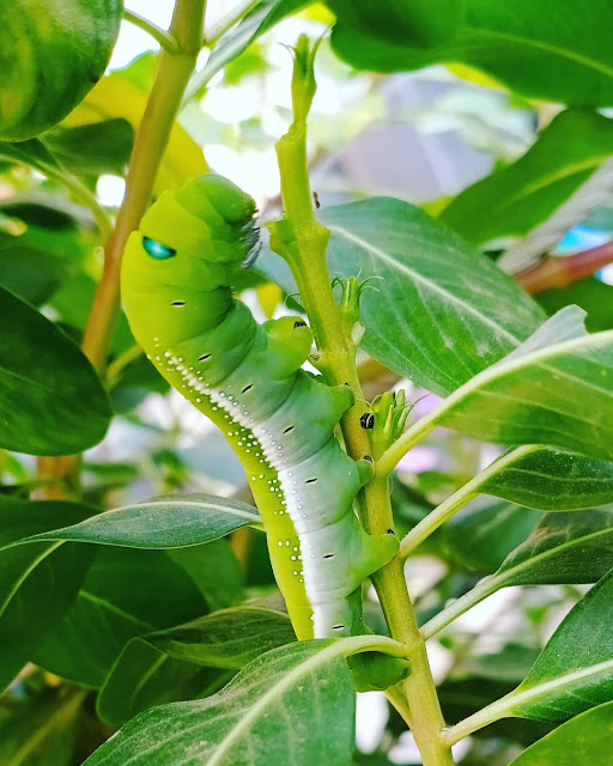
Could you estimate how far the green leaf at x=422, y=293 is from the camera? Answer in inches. 6.2 inches.
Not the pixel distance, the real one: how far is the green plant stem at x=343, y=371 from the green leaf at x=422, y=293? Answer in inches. 0.8 inches.
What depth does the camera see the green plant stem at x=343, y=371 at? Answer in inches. 5.7 inches.
